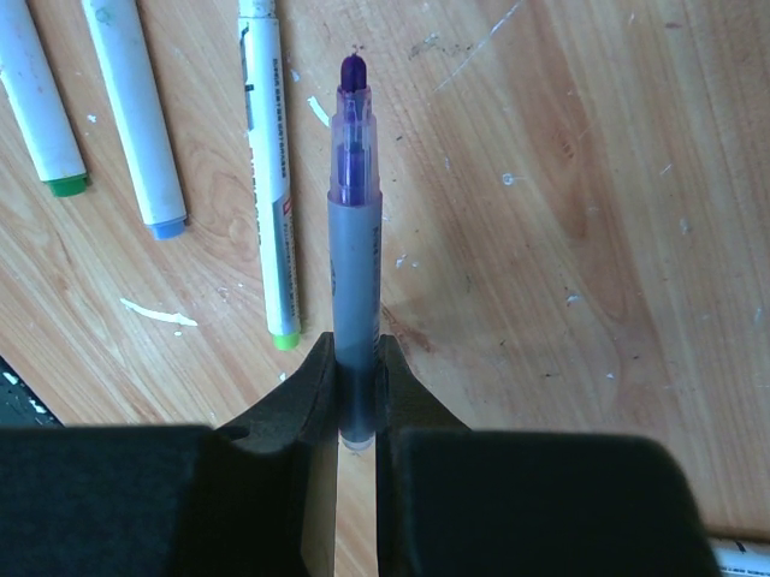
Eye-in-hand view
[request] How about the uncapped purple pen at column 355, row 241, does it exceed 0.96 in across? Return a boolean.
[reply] False
